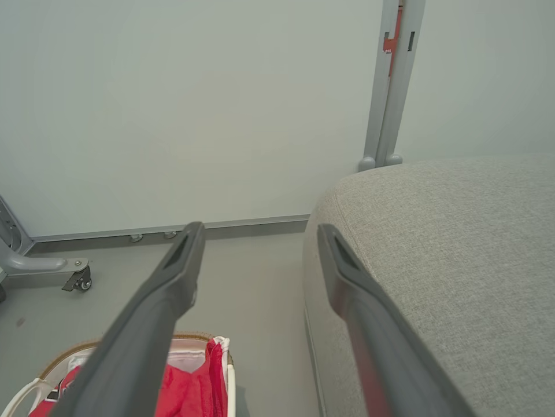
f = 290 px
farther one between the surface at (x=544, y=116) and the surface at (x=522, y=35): the surface at (x=544, y=116)
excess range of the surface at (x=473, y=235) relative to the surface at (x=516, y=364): 10 centimetres
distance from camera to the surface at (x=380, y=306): 7 centimetres
